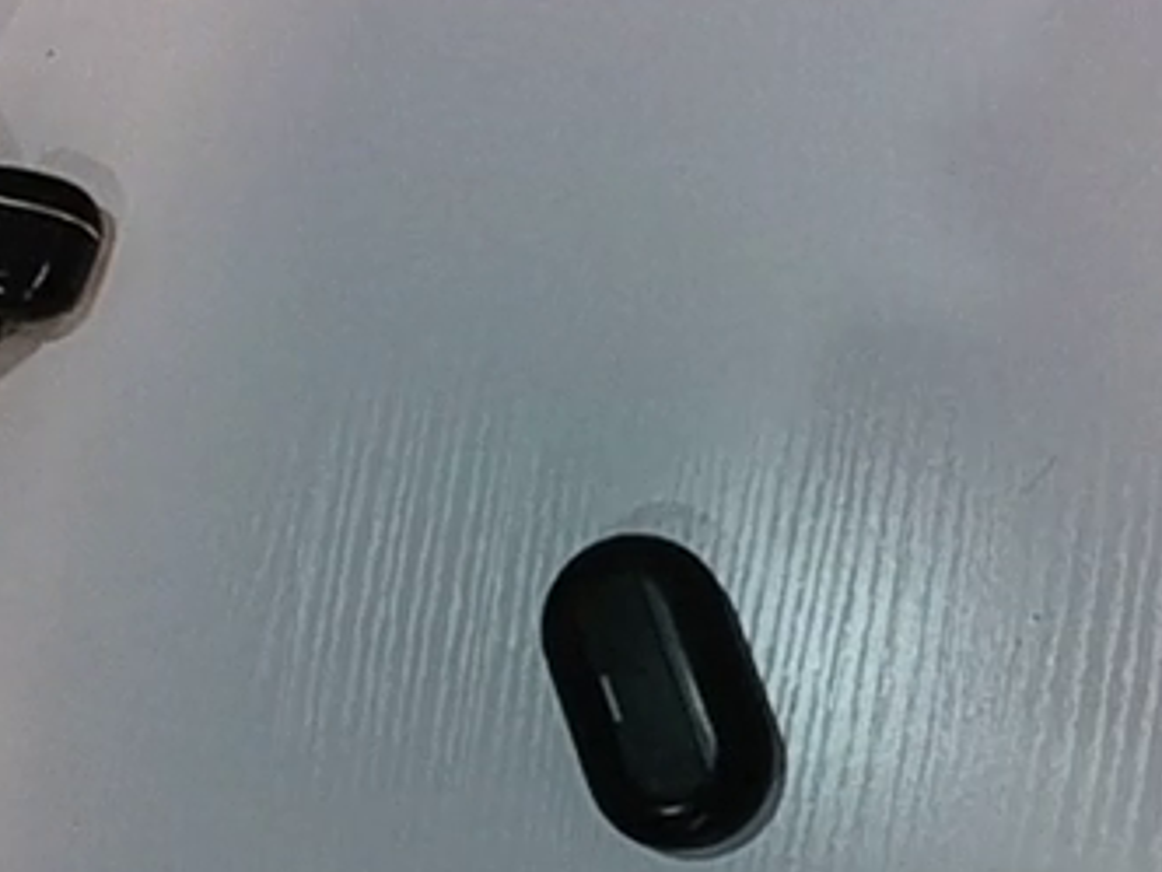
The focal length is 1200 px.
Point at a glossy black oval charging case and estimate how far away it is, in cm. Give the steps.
Pixel: (649, 660)
Opposite edges: (611, 542), (713, 847)
Size in the image = √((713 − 611)² + (847 − 542)²) = 322 px
Actual size ≈ 6.6 cm
Distance = focal length × actual size / size in the image = 1200 × 6.6 / 322 = 24.6 cm
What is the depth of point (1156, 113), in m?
0.259
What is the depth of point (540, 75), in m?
0.292
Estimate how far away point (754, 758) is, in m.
0.235
